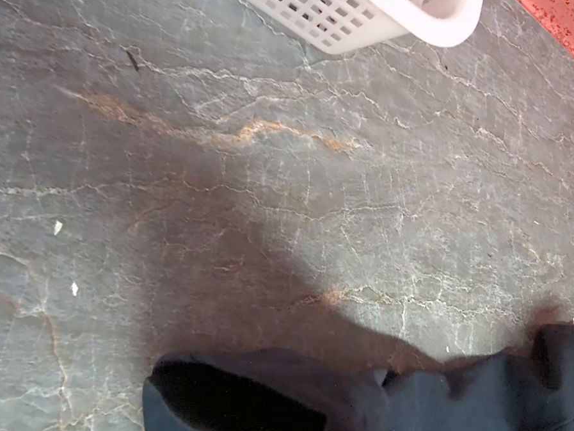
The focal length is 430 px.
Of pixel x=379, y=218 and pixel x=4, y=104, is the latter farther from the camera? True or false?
false

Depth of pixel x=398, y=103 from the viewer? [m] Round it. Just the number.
0.34

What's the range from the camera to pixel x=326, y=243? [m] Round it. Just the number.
0.29

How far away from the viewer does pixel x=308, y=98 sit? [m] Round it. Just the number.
0.30

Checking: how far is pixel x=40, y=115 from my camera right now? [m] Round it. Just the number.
0.24

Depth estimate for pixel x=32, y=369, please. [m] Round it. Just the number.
0.22

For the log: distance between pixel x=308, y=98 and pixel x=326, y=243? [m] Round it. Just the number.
0.09

